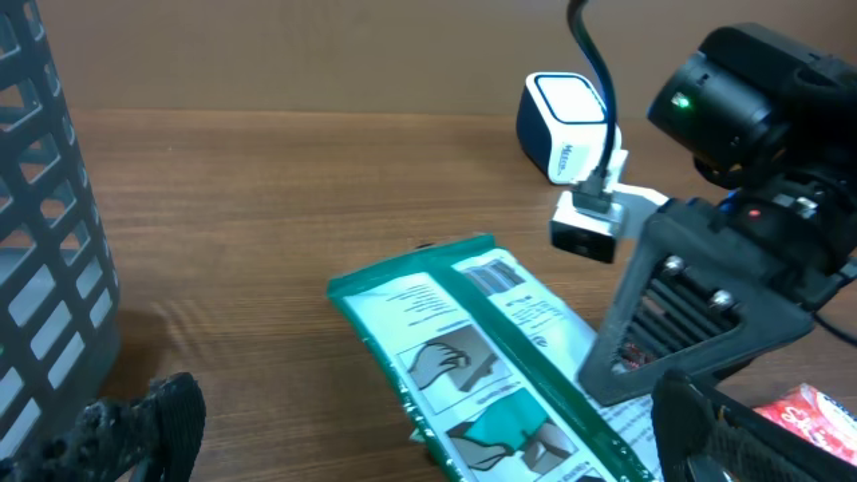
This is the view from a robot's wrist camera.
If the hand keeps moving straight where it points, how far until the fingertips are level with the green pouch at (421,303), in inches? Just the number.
6.6

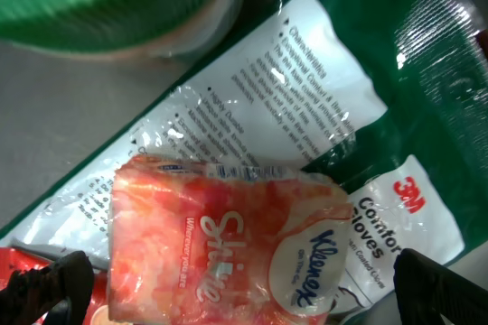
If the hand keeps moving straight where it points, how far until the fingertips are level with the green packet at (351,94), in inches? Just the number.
1.3

